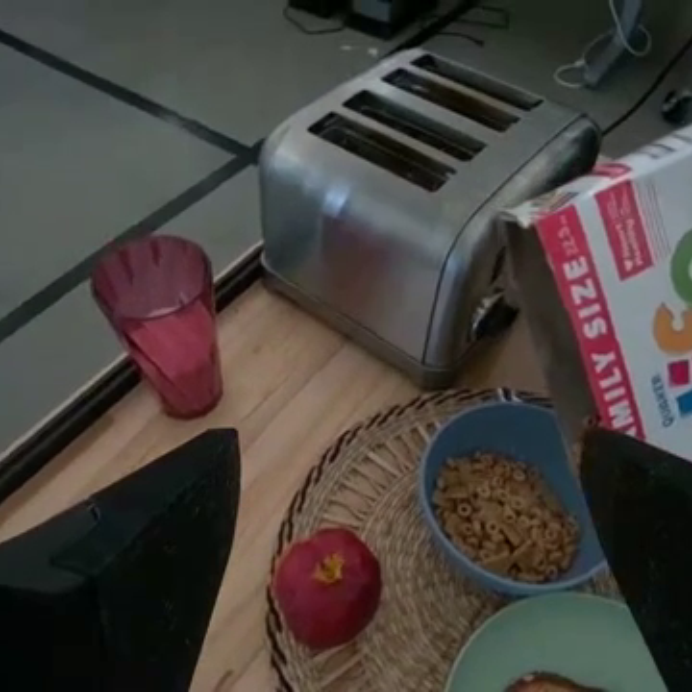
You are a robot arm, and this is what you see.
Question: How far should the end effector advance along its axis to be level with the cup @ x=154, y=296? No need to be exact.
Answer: About 37 cm along the axis.

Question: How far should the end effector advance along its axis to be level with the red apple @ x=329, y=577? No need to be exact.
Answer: About 23 cm along the axis.

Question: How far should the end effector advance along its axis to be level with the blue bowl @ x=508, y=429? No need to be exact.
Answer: About 35 cm along the axis.

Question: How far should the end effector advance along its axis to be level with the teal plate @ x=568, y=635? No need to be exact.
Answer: About 25 cm along the axis.

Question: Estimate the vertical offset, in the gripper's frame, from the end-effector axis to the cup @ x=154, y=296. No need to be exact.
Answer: In the tool frame, the vertical correction needed to align with the cup @ x=154, y=296 is 7 cm down.

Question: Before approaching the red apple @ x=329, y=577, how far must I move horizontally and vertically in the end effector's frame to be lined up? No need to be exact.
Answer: The in-plane displacement from the gripper axis to the red apple @ x=329, y=577 amounts to 3 cm left and 22 cm down.

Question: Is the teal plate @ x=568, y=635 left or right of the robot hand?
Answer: Confirmed: right.

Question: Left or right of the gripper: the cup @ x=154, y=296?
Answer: I'm going with left.

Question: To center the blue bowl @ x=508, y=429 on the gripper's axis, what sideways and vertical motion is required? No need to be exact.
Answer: It's 10 cm right and 17 cm down in the gripper's frame.

